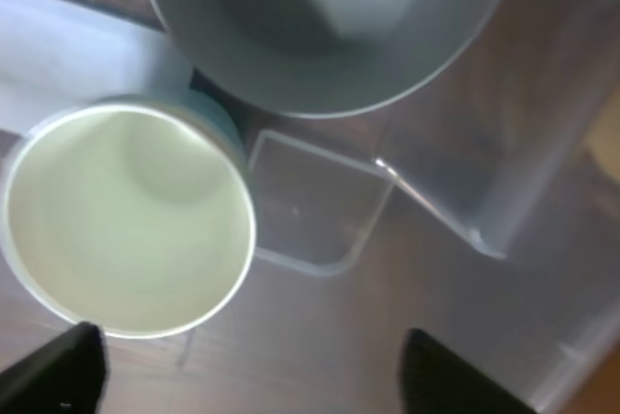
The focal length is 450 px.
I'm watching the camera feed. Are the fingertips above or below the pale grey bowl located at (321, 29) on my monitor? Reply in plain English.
In the picture, the fingertips are below the pale grey bowl located at (321, 29).

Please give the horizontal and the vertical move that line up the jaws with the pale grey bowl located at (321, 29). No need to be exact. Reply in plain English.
Needs 34 millimeters right and 55 millimeters up to point at the pale grey bowl.

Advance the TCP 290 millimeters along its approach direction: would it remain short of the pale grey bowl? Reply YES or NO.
NO

